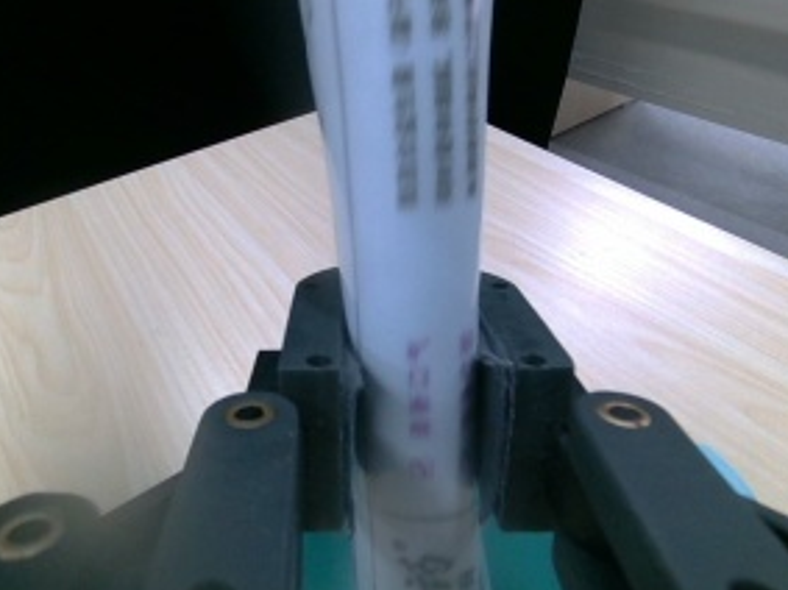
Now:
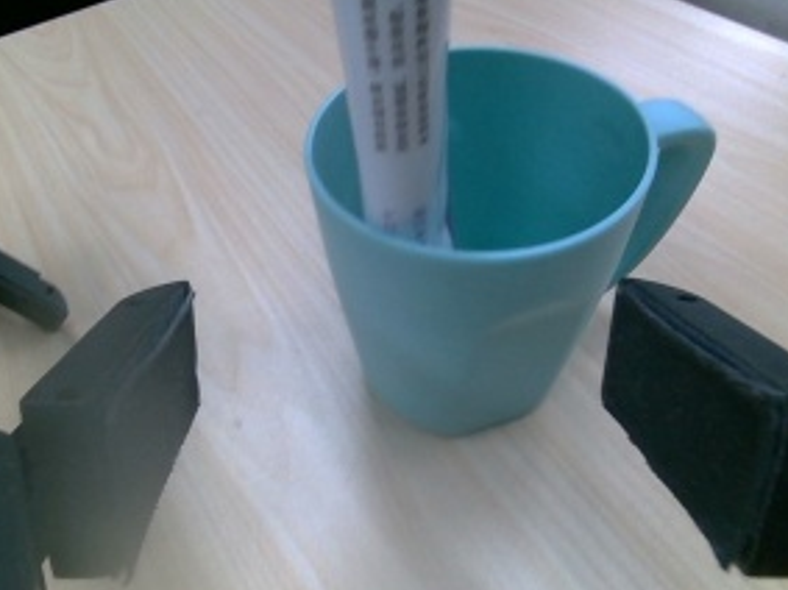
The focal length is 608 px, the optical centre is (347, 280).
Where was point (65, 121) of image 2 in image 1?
[7, 337]
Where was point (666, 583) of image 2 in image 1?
out of view
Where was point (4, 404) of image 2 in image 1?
out of view
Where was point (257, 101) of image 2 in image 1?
[218, 318]
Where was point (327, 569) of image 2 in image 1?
out of view
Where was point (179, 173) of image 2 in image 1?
[121, 414]
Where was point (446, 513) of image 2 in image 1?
out of view
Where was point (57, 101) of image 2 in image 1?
[2, 312]
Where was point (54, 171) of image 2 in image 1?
out of view
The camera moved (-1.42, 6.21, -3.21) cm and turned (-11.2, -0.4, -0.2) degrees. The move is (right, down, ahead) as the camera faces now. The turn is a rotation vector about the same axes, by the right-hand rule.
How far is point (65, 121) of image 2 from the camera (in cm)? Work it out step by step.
Same point in image 1: (7, 337)
Lens distortion: small
With the camera's turn undone = (7, 337) rotated by (11.2, 0.4, 0.2) degrees = (12, 217)
Disparity in y = 217 - 121 = 96 px
Pixels from centre = 217 - 280 = -63 px
Depth = (focal length * move down - pixels from centre * move ahead) / disparity = (608 * 6.21 - (-63) * (-3.21)) / 96 = (3775.68 - 202.23) / 96 = 3573.45 / 96 = 37.2 cm
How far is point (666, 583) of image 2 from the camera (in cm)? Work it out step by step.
Same point in image 1: out of view, so can't triangulate
Depth: about 17.2 cm
